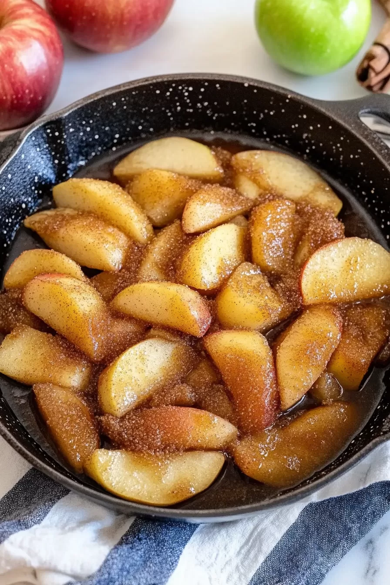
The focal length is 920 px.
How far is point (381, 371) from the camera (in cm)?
52.6
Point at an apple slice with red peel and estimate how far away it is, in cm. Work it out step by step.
Location: (154, 474)
Endpoints: (85, 472), (217, 474)
Apparent size = sqrt((217 - 85)**2 + (474 - 472)**2) = 132 px
Physical size ~ 6.8 cm
Depth = focal length * physical size / apparent size = 920 * 6.8 / 132 = 47.4 cm
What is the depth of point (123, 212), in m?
0.557
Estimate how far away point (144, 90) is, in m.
0.597
